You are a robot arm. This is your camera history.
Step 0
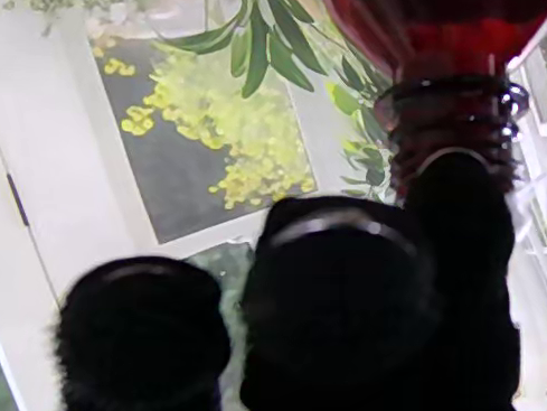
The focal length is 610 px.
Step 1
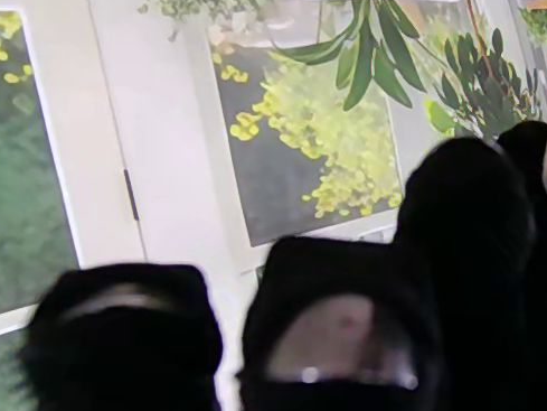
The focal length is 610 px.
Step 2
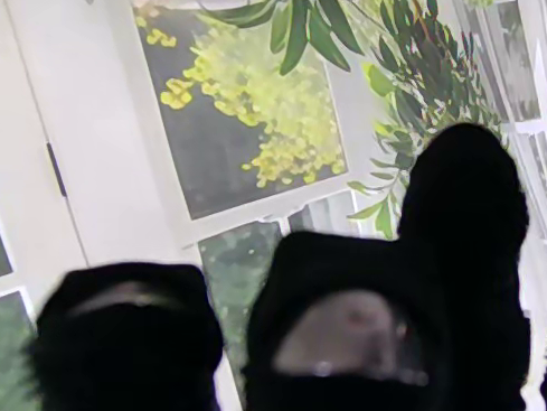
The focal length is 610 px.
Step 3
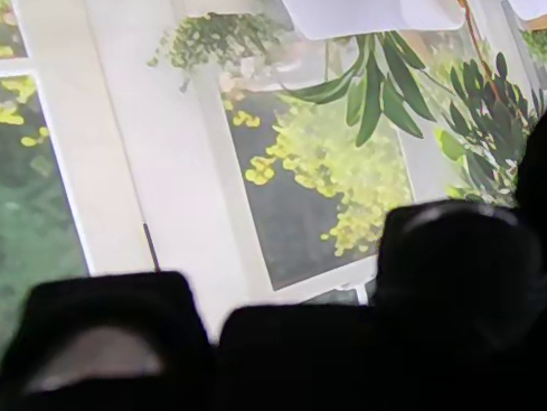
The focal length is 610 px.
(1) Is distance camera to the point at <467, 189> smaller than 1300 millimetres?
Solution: yes
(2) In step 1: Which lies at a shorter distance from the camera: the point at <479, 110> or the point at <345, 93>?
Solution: The point at <345, 93> is closest.
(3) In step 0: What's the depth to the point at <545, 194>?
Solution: About 1090 millimetres.
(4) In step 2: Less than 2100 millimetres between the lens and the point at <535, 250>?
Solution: yes
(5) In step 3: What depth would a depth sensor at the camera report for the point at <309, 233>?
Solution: Somewhere near 572 millimetres.
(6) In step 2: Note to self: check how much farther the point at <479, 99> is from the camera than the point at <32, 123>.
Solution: by 456 millimetres
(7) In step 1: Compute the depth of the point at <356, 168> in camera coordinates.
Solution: It's roughly 626 millimetres from the lens.
